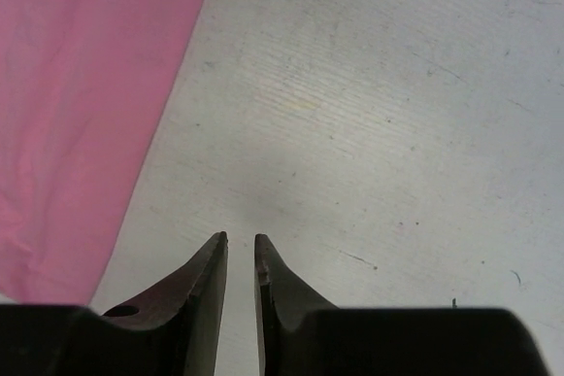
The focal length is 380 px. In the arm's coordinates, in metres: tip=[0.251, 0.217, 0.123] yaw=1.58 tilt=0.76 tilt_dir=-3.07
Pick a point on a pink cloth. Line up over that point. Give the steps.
Pink cloth: pixel (64, 52)
Where the gripper would land: (255, 206)
Error right in the picture ≈ -0.122 m
Error up in the picture ≈ 0.097 m
Picture right, in the arm's axes = (cos(yaw), sin(yaw)) = (cos(1.58), sin(1.58)) = (-0.009, 1.000)
Picture up, in the arm's axes = (-sin(yaw), cos(yaw)) = (-1.000, -0.009)
Move = error right × picture right + error up × picture up = -0.122 × (-0.009, 1.000) + 0.097 × (-1.000, -0.009) = (-0.096, -0.123) m
Target = tip + move = (0.251, 0.217) + (-0.096, -0.123) = (0.155, 0.094) m
Distance to move = √((-0.096)² + (-0.123)²) = 0.156 m
Lined up to begin with (within 0.02 m)? 0.156 ≥ 0.02, so no
